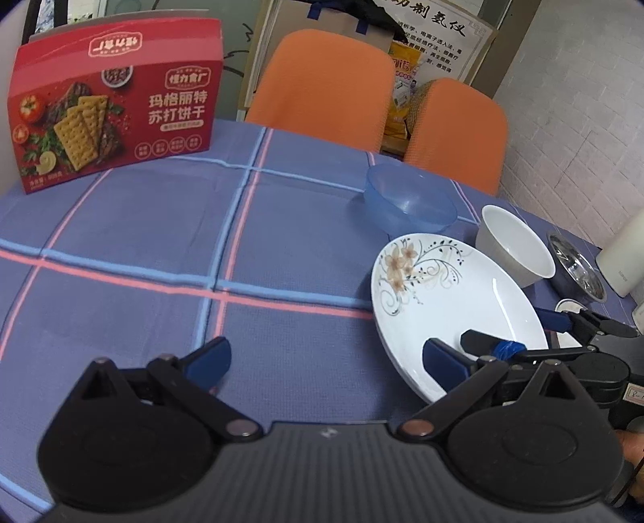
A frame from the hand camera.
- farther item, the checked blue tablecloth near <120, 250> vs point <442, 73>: point <442, 73>
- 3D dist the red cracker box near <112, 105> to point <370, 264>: 11.2 inches
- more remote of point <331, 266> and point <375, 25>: point <375, 25>
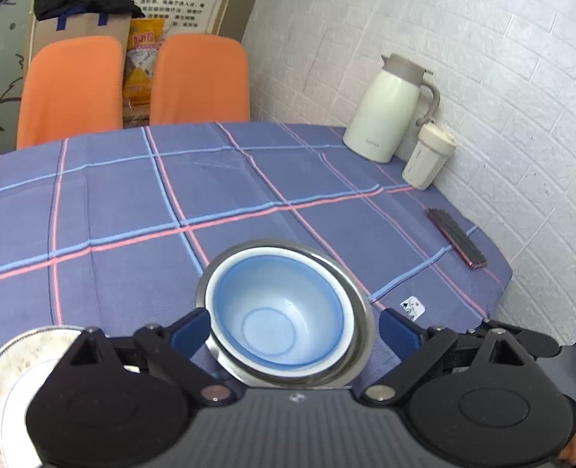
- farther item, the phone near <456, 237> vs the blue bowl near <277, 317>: the phone
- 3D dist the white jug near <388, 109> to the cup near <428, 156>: 5.4 inches
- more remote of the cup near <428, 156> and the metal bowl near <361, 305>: the cup
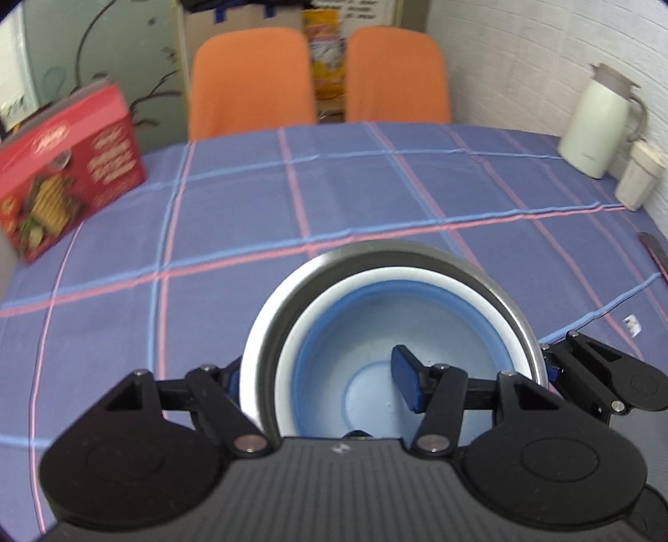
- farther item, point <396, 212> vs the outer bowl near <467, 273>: point <396, 212>
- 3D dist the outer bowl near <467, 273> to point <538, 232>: 11.7 inches
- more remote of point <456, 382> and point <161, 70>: point <161, 70>
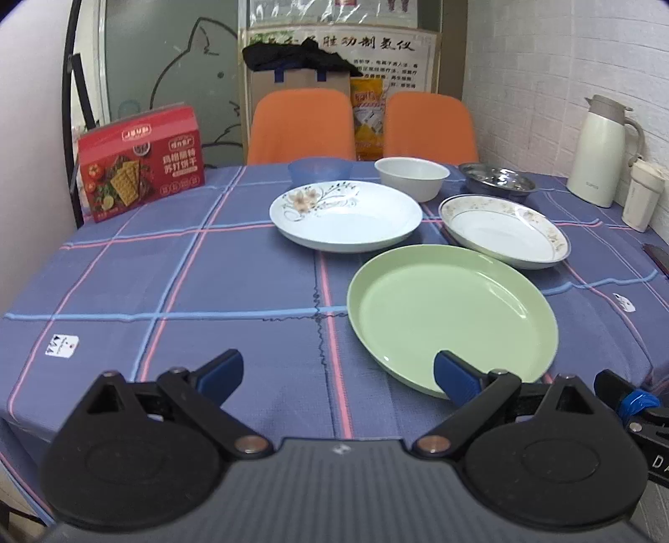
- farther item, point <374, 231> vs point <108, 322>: point <374, 231>
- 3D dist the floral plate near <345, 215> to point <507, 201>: 9.4 inches
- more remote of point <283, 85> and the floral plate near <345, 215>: point <283, 85>
